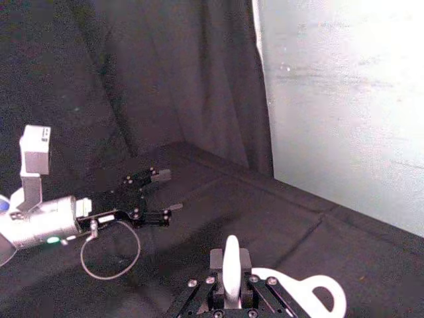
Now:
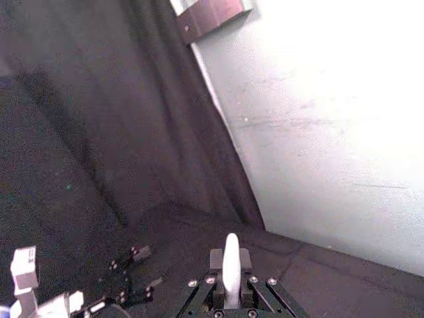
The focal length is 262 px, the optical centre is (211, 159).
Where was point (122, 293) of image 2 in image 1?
[136, 210]
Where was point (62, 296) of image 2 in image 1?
[69, 199]
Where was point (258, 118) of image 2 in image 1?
[303, 70]
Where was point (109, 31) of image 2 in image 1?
out of view
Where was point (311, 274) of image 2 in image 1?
[344, 235]
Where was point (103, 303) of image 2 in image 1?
[112, 216]
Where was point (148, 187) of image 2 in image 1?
[165, 122]
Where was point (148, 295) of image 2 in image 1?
[165, 218]
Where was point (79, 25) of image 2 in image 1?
out of view
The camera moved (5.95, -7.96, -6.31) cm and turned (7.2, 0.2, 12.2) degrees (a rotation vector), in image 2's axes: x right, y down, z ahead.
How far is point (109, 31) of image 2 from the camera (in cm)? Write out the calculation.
Match in image 1: out of view, so can't triangulate
Estimated depth ≈ 79.8 cm
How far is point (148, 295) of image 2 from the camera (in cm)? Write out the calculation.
Match in image 1: (165, 218)
Lens distortion: small
Corrected for the turn = (165, 218) rotated by (-7.2, -0.2, -12.2) degrees = (180, 263)
Shift in x = 180 - 148 = 32 px
Pixels from centre = 180 - 211 = -31 px
Depth = (focal length · move right - pixels from centre · move ahead) / shift = (262 · 5.95 - (-31) · (-6.31)) / 32 = (1558.9 - 195.61) / 32 = 1363.29 / 32 = 42.6 cm
